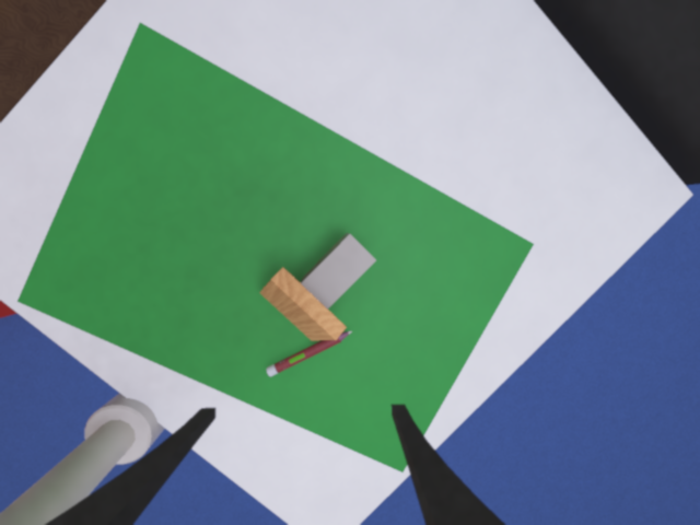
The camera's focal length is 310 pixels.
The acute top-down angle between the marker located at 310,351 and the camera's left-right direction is 26 degrees.
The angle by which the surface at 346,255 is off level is 0 degrees.
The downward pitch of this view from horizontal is 82 degrees.
